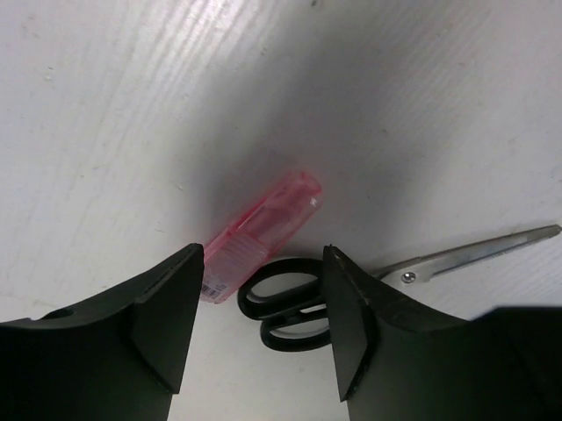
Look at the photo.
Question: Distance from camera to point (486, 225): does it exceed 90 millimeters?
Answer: yes

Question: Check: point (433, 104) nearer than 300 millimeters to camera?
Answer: yes

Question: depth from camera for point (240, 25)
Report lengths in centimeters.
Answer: Depth: 11.9 centimeters.

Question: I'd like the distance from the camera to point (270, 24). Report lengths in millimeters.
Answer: 118 millimeters.

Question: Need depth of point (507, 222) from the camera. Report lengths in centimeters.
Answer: Looks like 15.8 centimeters.

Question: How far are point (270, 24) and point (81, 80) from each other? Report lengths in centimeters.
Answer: approx 7.5 centimeters

